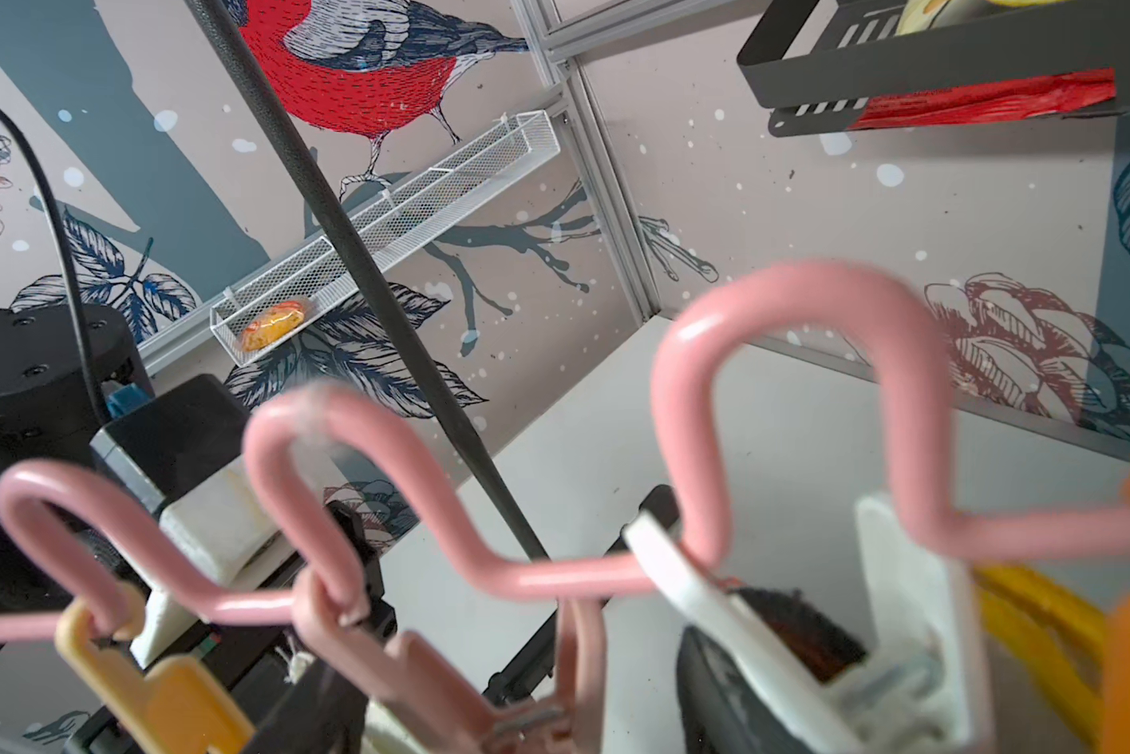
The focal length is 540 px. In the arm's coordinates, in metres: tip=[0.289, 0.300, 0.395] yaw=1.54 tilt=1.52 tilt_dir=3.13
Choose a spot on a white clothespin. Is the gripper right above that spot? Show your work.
White clothespin: pixel (938, 725)
Spot straight below the gripper: (521, 646)
Error right in the image ~ 0.058 m
Error up in the image ~ -0.018 m
Image right, in the arm's axes = (cos(yaw), sin(yaw)) = (cos(1.54), sin(1.54)) = (0.031, 1.000)
Image up, in the arm's axes = (-sin(yaw), cos(yaw)) = (-1.000, 0.031)
Move = error right * image right + error up * image up = 0.058 * (0.031, 1.000) + (-0.018) * (-1.000, 0.031) = (0.020, 0.057) m
New position = tip + move = (0.289, 0.300) + (0.020, 0.057) = (0.309, 0.357) m
Distance to move = sqrt(0.020**2 + 0.057**2) = 0.060 m
Lined up (within 0.02 m)? 0.060 >= 0.02, so no
